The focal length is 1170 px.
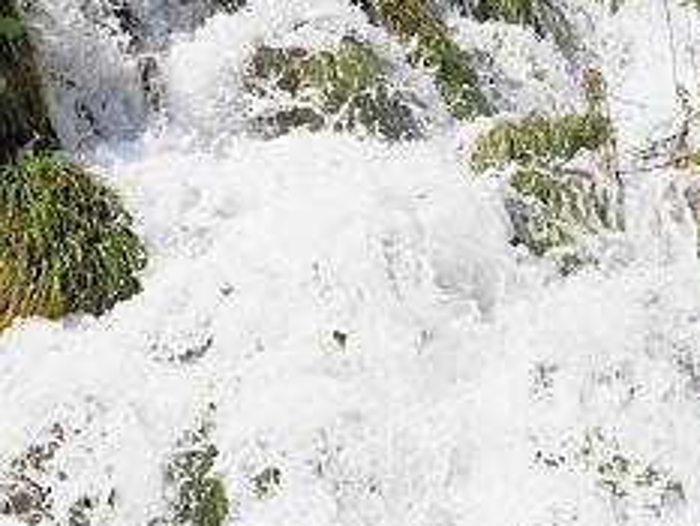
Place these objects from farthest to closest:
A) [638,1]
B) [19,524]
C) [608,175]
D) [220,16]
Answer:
[638,1] > [220,16] > [608,175] > [19,524]

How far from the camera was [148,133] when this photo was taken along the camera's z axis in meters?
6.91

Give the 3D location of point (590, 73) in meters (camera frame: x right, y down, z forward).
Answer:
(1.75, -1.38, 8.54)

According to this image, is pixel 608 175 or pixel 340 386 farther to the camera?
pixel 608 175

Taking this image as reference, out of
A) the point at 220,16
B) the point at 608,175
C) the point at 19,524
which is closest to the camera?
the point at 19,524

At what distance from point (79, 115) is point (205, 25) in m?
1.25

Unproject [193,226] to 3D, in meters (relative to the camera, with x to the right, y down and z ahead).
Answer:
(-0.74, -0.17, 6.02)

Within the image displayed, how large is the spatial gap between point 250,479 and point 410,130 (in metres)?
3.33

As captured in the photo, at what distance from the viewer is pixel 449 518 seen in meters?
4.57

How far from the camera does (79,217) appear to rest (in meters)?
5.82

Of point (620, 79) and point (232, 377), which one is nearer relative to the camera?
point (232, 377)

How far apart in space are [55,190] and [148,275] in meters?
0.60

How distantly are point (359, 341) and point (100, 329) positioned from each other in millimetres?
1152

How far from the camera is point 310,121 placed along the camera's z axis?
279 inches

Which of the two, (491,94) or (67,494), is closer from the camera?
(67,494)

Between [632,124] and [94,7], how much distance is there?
3420mm

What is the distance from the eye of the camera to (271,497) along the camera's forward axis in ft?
14.9

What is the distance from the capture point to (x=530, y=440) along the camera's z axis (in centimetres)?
475

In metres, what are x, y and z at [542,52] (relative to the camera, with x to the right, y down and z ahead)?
(1.45, -1.58, 8.86)

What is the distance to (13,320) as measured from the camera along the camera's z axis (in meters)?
5.52

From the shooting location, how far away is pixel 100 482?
463 centimetres

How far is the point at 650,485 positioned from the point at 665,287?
3.63 ft

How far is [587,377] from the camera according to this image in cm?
493
